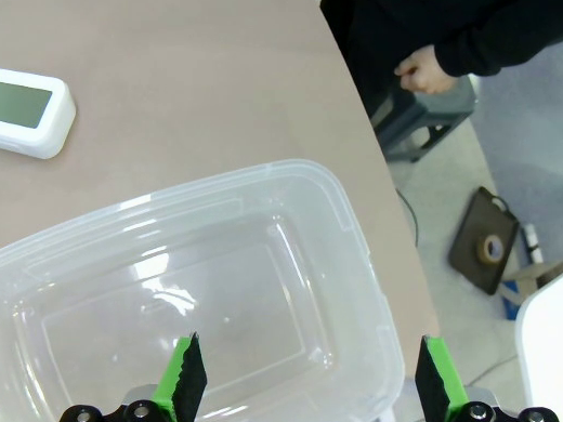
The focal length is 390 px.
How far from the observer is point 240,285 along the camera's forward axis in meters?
0.360

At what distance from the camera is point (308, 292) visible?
37.2 centimetres

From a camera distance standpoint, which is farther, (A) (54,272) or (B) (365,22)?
(B) (365,22)

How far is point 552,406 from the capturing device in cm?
42.8

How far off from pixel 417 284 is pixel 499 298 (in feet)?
4.379

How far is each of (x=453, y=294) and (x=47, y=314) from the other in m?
1.424

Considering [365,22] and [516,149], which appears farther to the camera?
[516,149]

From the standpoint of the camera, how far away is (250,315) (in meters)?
0.355

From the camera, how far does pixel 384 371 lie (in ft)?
0.910

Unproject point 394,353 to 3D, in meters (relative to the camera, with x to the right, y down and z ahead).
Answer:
(0.086, 0.108, 0.277)

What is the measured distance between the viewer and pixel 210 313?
0.348 meters

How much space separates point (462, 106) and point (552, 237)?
108.0 centimetres

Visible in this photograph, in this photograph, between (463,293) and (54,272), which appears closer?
(54,272)

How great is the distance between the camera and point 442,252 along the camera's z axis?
4.679ft

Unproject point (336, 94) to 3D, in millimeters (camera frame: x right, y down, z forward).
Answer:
(61, -131, 425)

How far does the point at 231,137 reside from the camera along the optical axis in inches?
15.26

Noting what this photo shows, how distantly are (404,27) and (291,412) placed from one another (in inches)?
21.56

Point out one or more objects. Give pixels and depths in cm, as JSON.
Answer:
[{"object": "bin", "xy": [358, 236], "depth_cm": 28.6}]
